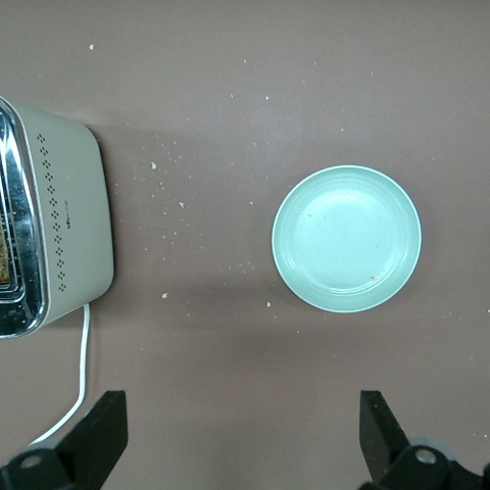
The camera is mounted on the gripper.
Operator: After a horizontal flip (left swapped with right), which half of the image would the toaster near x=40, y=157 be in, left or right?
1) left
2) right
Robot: 2
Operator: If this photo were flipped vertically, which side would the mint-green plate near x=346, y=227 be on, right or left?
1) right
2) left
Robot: 1
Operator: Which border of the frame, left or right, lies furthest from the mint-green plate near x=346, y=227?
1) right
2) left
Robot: 2
